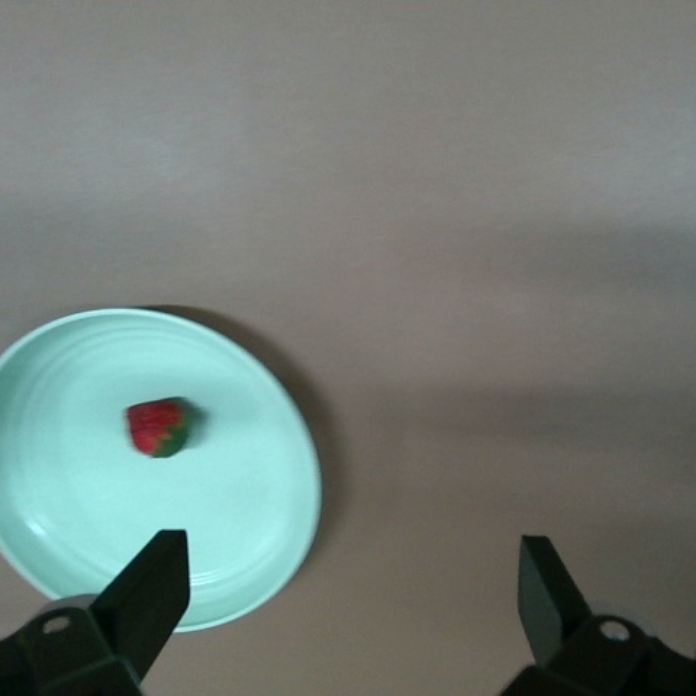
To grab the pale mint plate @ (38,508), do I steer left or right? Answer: Left.
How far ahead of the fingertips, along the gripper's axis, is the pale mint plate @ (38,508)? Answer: Approx. 17.0 cm.
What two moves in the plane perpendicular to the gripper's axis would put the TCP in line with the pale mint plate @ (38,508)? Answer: Left 20.4 cm and down 4.6 cm.
